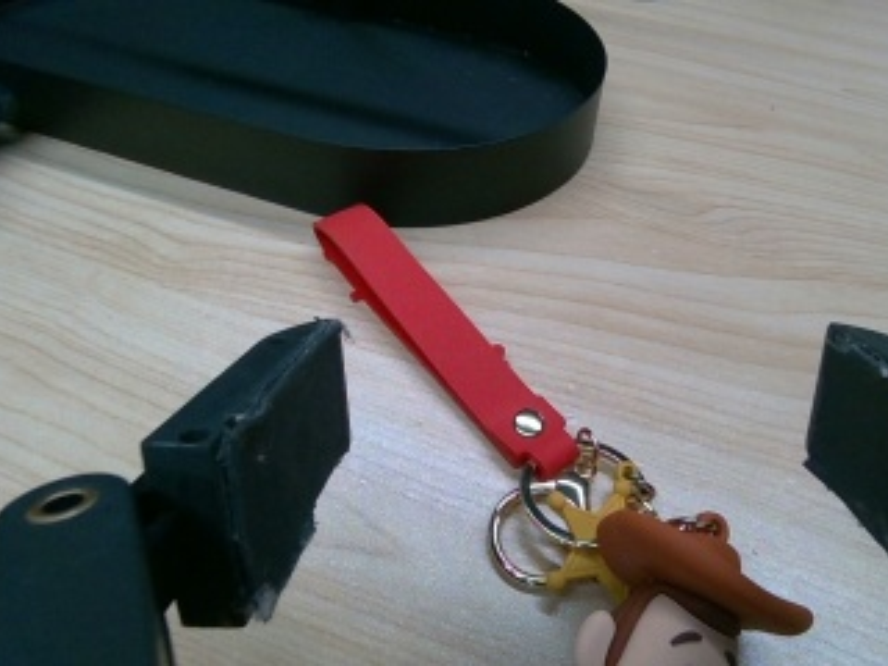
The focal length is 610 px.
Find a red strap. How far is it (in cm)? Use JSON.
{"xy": [389, 278], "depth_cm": 17.1}
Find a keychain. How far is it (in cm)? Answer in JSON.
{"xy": [661, 561], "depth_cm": 10.2}
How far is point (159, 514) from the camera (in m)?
0.063
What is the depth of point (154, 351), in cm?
16.1
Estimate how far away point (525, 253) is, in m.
0.200
